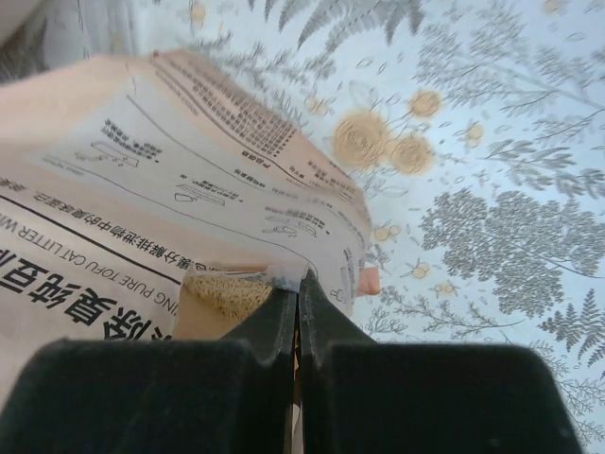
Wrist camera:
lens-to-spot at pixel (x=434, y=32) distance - 10.6 inches
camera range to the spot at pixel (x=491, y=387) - 1.3 inches
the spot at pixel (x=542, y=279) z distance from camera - 12.3 inches
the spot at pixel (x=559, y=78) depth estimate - 10.7 inches
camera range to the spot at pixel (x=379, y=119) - 11.2 inches
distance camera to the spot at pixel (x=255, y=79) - 11.1 inches
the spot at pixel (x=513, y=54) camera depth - 10.6 inches
